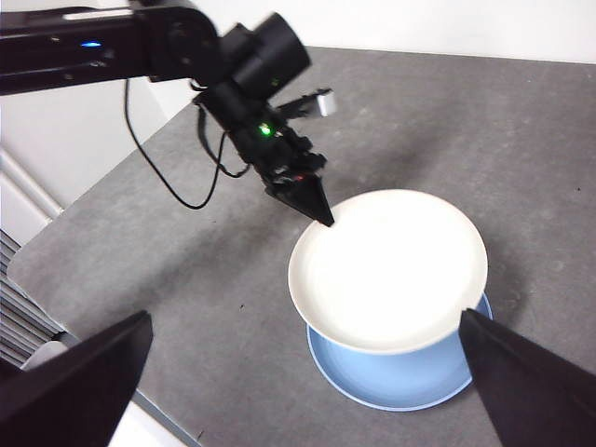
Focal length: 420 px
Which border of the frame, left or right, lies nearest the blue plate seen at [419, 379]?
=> Right
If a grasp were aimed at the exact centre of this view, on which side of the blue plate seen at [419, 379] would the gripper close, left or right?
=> Left
